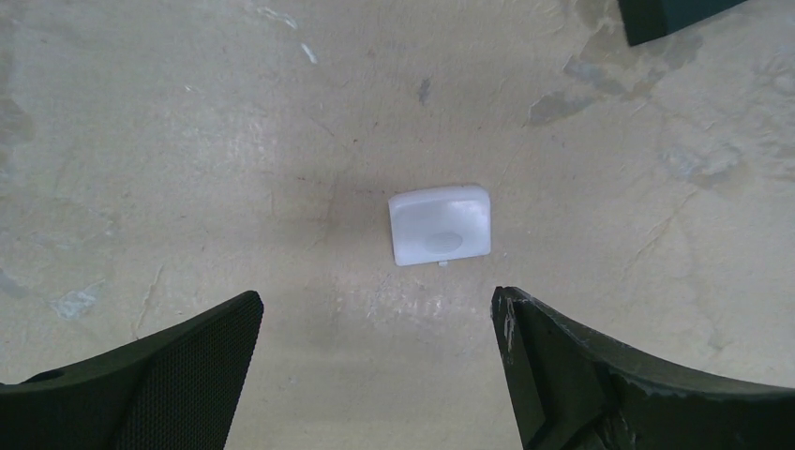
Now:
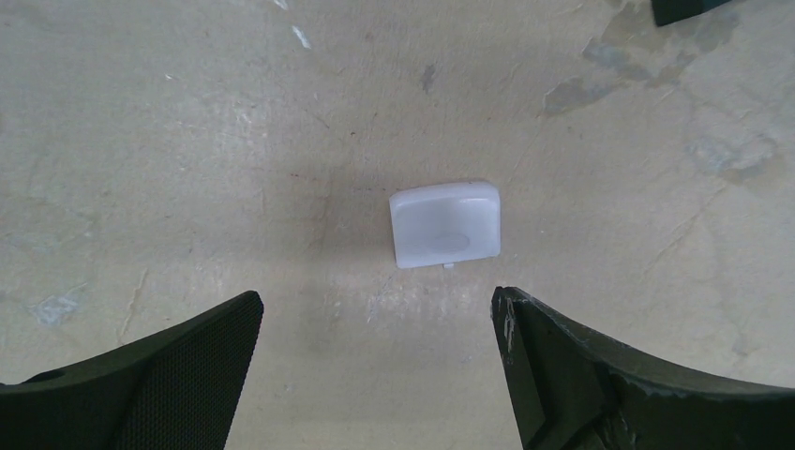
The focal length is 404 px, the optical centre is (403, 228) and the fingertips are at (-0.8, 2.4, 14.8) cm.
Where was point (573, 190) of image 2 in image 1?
[557, 193]
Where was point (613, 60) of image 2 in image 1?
[591, 76]
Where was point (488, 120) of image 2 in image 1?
[479, 129]
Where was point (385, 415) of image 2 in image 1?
[384, 407]
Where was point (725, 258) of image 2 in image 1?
[698, 257]
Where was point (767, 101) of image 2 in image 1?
[730, 113]
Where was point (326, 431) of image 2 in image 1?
[327, 423]
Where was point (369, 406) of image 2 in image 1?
[369, 398]
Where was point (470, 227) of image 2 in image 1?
[462, 227]
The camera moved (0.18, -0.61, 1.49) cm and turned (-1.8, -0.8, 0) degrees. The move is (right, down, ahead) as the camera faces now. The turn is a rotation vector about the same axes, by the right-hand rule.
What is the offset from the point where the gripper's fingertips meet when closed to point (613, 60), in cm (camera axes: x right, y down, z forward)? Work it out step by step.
Same point in image 1: (591, 76)
Lens distortion: small
With the camera's turn undone = (591, 76) rotated by (1.8, 0.8, 0) degrees = (600, 60)
Parallax in x = 600 - 613 = -13 px
Pixels from centre = 600 - 403 = 197 px
Depth = (focal length × move right - pixels from centre × move ahead) / parallax = (404 × 0.18 - 197 × 1.49) / (-13) = (72.72 - 293.53) / (-13) = -220.81 / (-13) = 17.0 cm
Right of the camera = (x - centre x) × depth / focal length = (613 - 403) × 17.0 / 404 = 8.8 cm
Down from the camera = (y - centre y) × depth / focal length = (60 - 228) × 17.0 / 404 = -7.1 cm
Offset = (right, down, depth) - fingertips = (8.8, -7.1, 17.0) - (-0.8, 2.4, 14.8) = (9.6, -9.5, 2.2) cm
Between the fingers? no
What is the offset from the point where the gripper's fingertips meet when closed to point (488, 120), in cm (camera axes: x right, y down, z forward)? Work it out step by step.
Same point in image 1: (479, 129)
Lens distortion: small
With the camera's turn undone = (479, 129) rotated by (1.8, 0.8, 0) degrees = (486, 115)
Parallax in y = 115 - 120 = -5 px, too small to triangulate
Depth by eye ≈ 17.5 cm
Right of the camera = (x - centre x) × depth / focal length = (488 - 403) × 17.5 / 404 = 3.7 cm
Down from the camera = (y - centre y) × depth / focal length = (120 - 228) × 17.5 / 404 = -4.7 cm
Offset = (right, down, depth) - fingertips = (3.7, -4.7, 17.5) - (-0.8, 2.4, 14.8) = (4.5, -7.1, 2.7) cm
Between the fingers? no
